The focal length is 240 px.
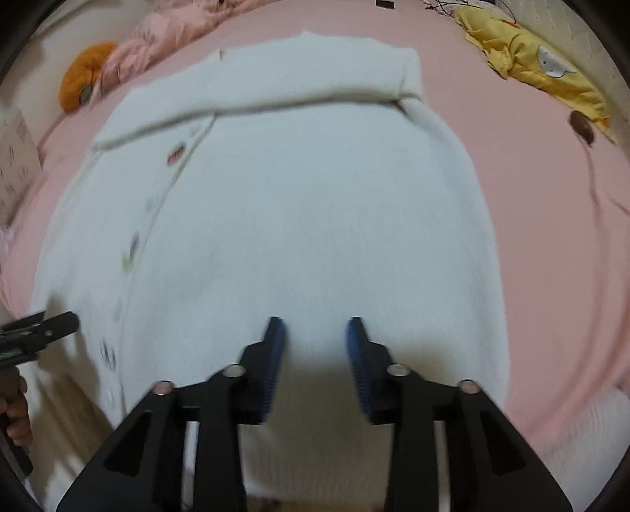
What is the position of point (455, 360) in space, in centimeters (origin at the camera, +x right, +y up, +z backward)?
(7.6, -5.2, -10.6)

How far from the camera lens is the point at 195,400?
0.218 feet

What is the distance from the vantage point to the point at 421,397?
0.064 meters

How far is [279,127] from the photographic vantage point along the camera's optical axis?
172mm

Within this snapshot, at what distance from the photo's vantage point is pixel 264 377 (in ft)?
0.261

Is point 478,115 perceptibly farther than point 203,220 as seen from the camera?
Yes

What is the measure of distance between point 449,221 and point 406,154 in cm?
5.9

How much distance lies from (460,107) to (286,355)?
28.2 cm

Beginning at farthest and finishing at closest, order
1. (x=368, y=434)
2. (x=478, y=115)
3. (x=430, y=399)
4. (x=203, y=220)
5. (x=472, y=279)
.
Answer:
(x=478, y=115)
(x=203, y=220)
(x=472, y=279)
(x=368, y=434)
(x=430, y=399)

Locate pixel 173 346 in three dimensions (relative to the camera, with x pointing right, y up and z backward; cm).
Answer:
(-8.3, -4.9, -12.0)

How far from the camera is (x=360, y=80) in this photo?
0.181m

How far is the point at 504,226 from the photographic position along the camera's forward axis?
133 mm

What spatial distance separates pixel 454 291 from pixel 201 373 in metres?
0.149

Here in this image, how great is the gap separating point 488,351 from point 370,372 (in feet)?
0.274

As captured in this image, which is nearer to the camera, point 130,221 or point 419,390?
point 419,390

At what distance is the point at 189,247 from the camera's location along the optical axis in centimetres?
13.9

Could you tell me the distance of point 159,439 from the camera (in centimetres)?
4.4
